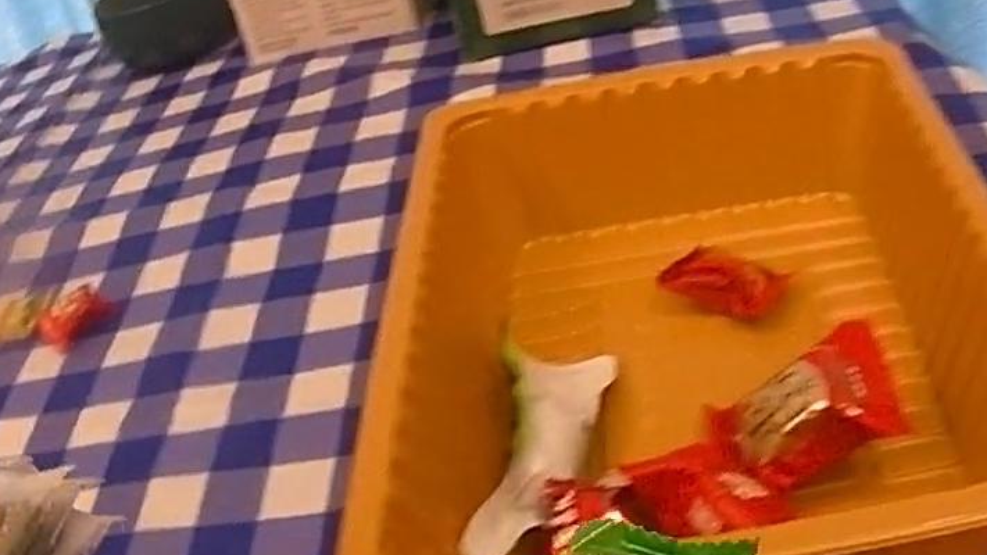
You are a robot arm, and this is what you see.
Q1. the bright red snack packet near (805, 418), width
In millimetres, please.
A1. Around 36 mm.

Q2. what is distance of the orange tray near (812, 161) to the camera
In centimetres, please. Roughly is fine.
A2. Around 47 cm.

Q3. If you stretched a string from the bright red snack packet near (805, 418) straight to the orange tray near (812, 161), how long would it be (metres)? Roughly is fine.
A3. Around 0.18 m.

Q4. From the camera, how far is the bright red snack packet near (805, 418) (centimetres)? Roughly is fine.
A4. Around 33 cm.

